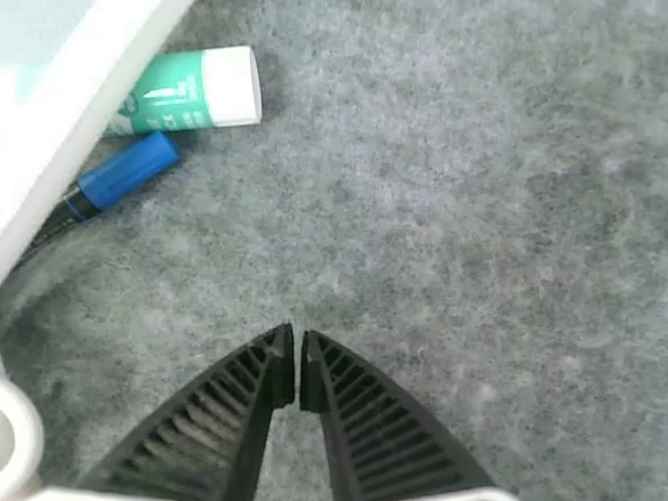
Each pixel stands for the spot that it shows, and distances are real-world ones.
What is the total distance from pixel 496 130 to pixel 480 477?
0.11m

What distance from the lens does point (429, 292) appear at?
15.6cm

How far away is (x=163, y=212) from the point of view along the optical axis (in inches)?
6.35

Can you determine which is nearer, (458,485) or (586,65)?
(458,485)

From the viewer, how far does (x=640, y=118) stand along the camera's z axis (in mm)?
159

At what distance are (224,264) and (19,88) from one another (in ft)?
0.27

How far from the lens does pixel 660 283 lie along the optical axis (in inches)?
6.06

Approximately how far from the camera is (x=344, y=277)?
0.16 meters

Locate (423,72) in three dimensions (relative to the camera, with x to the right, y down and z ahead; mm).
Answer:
(28, -56, 163)

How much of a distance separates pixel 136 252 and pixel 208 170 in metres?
0.03

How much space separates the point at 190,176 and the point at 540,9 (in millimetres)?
122

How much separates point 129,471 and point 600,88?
16.3 cm

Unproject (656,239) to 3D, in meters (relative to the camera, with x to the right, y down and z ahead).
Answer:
(0.097, -0.003, 0.155)

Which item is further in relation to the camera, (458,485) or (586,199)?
(586,199)

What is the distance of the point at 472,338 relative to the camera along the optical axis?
0.505 ft

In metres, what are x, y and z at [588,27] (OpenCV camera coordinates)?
(0.080, -0.070, 0.163)

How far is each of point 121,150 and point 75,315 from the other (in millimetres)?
53

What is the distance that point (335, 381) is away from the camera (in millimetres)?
112

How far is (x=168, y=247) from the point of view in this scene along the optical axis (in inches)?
6.30

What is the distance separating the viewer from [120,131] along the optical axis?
0.526ft
